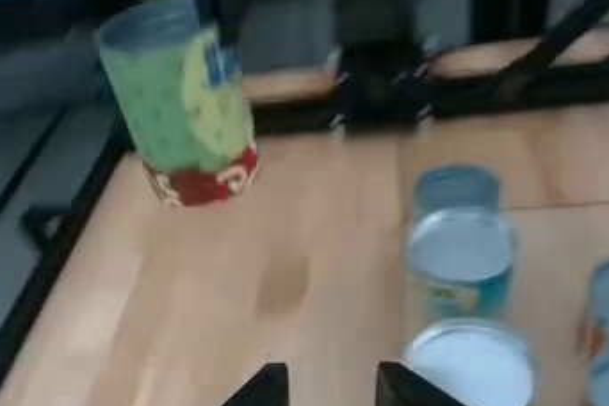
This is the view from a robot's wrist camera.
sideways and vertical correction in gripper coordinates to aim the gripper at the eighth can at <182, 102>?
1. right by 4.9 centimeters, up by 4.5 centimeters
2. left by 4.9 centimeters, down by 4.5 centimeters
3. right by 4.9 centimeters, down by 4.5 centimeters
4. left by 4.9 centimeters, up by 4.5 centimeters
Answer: 4.
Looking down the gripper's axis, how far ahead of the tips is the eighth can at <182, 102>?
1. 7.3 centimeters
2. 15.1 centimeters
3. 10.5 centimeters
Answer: 2.
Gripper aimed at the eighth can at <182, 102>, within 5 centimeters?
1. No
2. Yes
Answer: 1.
